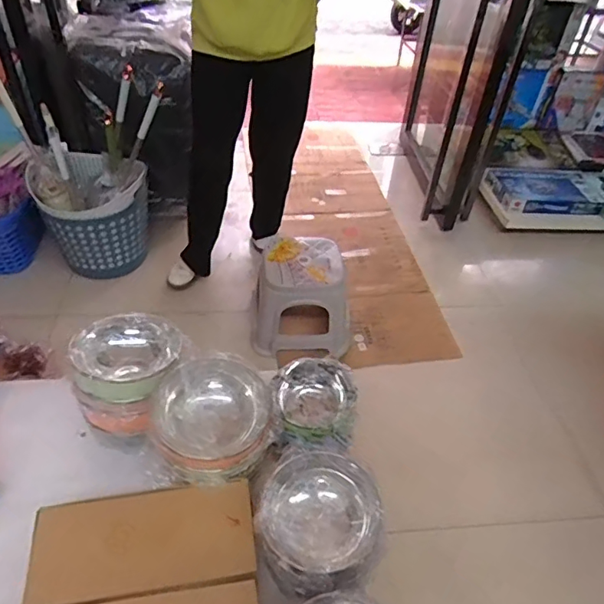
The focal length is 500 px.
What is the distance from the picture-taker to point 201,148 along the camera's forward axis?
5.440 ft

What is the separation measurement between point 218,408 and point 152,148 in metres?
1.38

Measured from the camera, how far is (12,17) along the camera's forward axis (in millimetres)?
1574

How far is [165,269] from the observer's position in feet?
6.35

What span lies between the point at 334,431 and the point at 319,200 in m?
1.88

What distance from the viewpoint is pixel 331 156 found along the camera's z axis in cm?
278.1

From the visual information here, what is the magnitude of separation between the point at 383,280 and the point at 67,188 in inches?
46.89

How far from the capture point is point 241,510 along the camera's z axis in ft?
2.22

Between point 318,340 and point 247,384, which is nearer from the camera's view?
point 247,384

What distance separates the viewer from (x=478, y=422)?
1.61 metres

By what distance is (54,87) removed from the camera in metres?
1.74

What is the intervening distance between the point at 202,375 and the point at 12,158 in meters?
1.63

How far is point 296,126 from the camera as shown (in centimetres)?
170.9

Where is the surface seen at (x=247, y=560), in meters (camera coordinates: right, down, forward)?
(-0.068, 0.327, 0.639)

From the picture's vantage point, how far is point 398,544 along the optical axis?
126.6 centimetres

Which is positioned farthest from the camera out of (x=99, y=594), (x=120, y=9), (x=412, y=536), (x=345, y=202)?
(x=345, y=202)

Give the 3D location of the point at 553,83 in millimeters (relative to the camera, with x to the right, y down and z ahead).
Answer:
(1234, -1076, 2482)

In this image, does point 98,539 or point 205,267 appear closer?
point 98,539

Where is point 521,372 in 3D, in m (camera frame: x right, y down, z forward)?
(0.795, 0.257, 1.826)

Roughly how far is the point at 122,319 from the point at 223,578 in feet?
1.38

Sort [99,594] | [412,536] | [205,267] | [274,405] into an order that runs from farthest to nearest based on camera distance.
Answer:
[205,267] > [412,536] > [274,405] > [99,594]

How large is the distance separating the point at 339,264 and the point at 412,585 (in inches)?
35.98

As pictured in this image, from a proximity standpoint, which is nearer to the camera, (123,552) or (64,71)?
(123,552)
